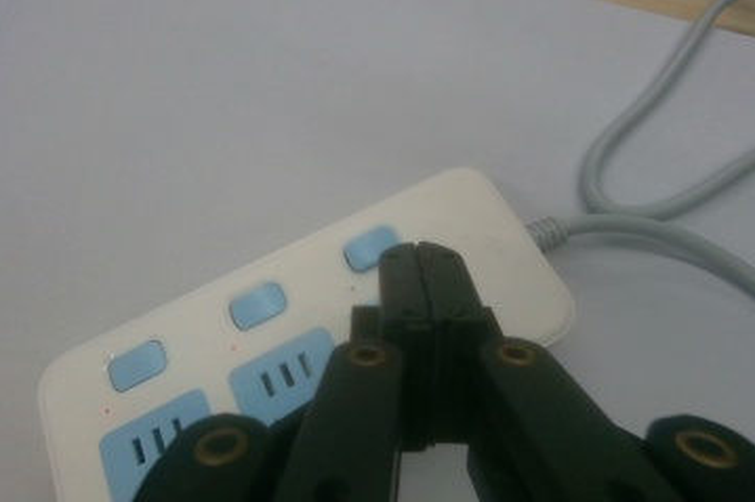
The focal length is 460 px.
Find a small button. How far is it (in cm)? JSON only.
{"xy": [139, 364], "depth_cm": 14.6}
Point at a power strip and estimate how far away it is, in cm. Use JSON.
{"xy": [223, 353], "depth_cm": 14.7}
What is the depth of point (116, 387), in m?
0.144
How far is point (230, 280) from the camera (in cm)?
15.7
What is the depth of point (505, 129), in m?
0.211
